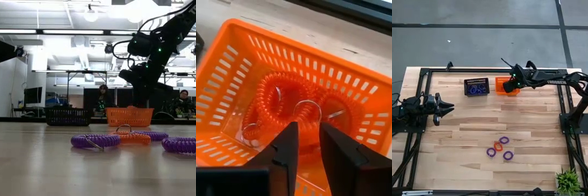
Which one's nearer, the surface at (317, 19) or the surface at (386, 119)? The surface at (386, 119).
Distance from camera to the surface at (269, 66): does it exceed 100 millimetres? Yes.
Now find how far the surface at (218, 87) is from the surface at (295, 18). About 117 millimetres.
How far from the surface at (269, 66) is the surface at (386, 119)? About 124 millimetres.
I'd like the distance from the camera to the surface at (218, 87). About 168 millimetres.
What's the camera's distance to the surface at (234, 140)? About 184 millimetres.
Now find how far the surface at (309, 165) is from the surface at (317, 19). About 159 millimetres.
100 millimetres: is the surface at (309, 165) farther than that from the camera? Yes.
